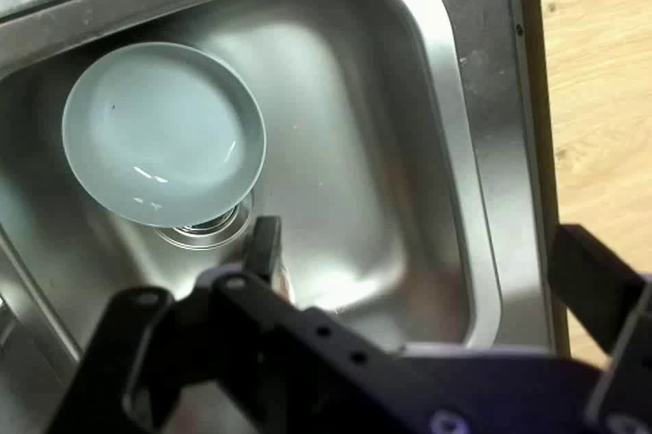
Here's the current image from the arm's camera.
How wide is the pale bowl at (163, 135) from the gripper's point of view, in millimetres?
approximately 190 mm

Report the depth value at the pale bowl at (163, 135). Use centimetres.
approximately 52.6 cm

